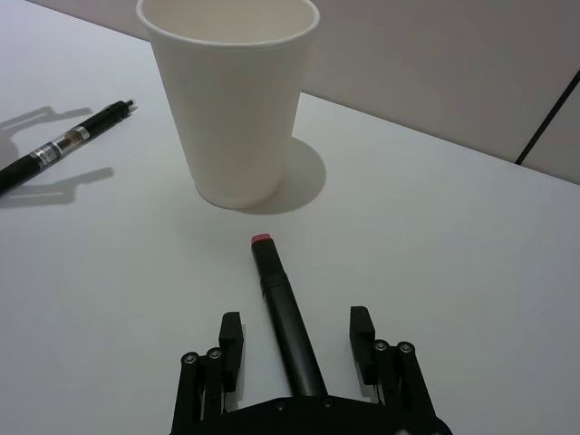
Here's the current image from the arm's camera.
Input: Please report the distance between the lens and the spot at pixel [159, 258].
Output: 21.8 centimeters
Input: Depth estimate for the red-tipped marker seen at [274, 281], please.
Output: 19.5 centimeters
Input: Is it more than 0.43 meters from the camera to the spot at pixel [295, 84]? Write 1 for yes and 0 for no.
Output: 0
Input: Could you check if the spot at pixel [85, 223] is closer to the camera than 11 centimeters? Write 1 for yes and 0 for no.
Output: 0
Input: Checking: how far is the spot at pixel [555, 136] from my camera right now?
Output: 27.6 centimeters
